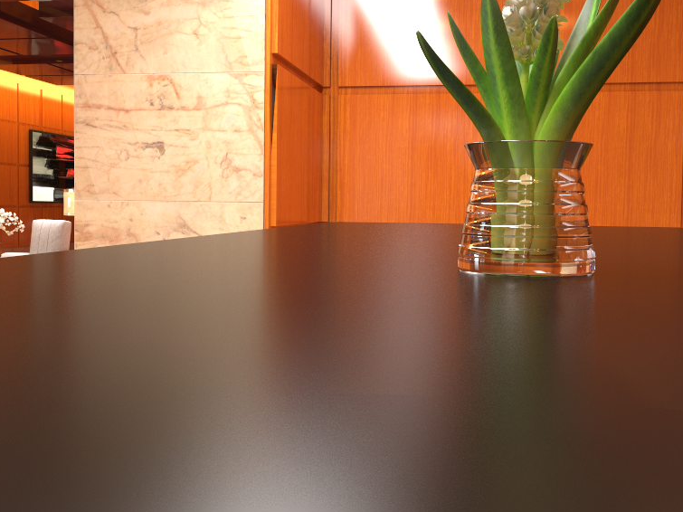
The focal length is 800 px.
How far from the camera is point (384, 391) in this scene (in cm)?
23

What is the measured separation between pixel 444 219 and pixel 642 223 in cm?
110

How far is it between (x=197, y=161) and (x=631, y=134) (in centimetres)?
241

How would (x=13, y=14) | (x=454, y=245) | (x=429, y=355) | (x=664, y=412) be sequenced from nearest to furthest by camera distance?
(x=664, y=412), (x=429, y=355), (x=454, y=245), (x=13, y=14)

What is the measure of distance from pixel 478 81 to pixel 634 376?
413mm

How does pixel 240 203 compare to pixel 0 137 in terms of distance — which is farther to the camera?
pixel 0 137

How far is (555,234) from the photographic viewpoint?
0.59m

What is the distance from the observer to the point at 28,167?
15835 mm

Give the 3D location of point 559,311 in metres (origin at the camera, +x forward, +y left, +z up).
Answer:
(0.40, -0.11, -0.03)

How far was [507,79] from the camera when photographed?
60 centimetres

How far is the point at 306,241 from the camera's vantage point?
108 cm

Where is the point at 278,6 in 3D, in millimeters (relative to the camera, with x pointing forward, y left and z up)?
(3668, 292, 1148)

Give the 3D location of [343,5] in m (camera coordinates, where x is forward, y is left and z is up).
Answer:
(4.68, -0.01, 1.47)

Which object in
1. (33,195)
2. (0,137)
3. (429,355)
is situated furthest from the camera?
(33,195)

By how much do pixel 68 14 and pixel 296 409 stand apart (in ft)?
32.1

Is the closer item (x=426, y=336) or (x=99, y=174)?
(x=426, y=336)

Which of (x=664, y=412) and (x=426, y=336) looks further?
(x=426, y=336)

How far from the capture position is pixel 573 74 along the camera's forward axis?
0.60 metres

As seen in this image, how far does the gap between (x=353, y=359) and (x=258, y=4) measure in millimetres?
3585

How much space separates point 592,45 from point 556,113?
0.20ft

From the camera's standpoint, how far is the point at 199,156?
12.2 feet

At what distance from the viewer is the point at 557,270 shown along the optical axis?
0.59m

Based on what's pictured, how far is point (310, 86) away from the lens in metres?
4.51
